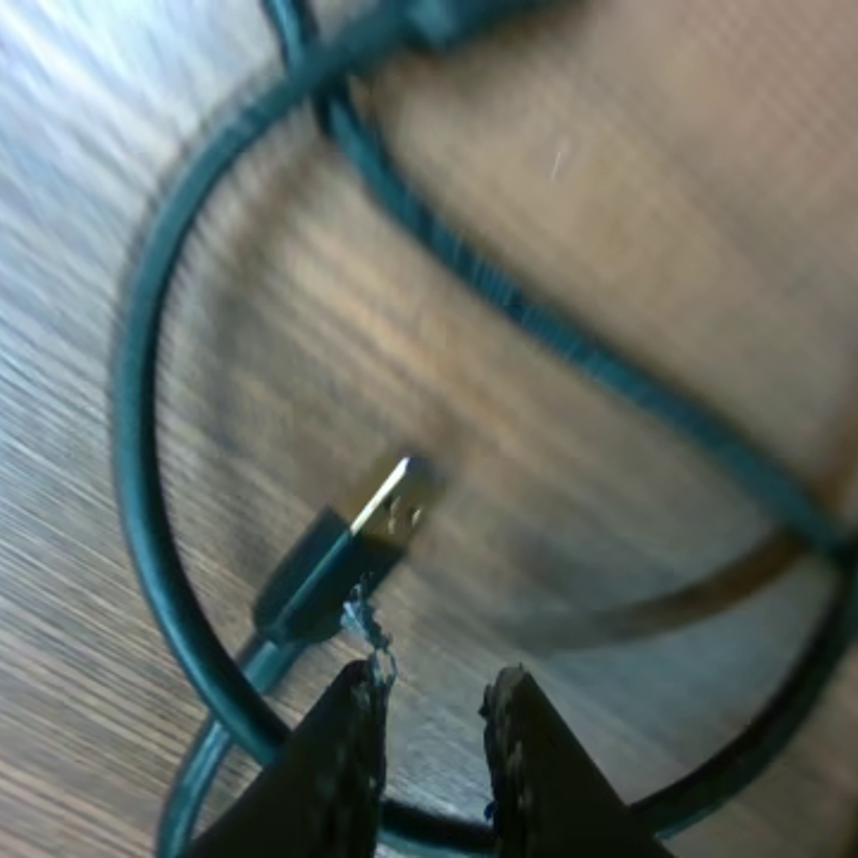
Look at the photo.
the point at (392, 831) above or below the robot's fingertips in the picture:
Below
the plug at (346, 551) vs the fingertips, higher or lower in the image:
Higher
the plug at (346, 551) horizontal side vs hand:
Left
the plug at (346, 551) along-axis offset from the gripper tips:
25 mm
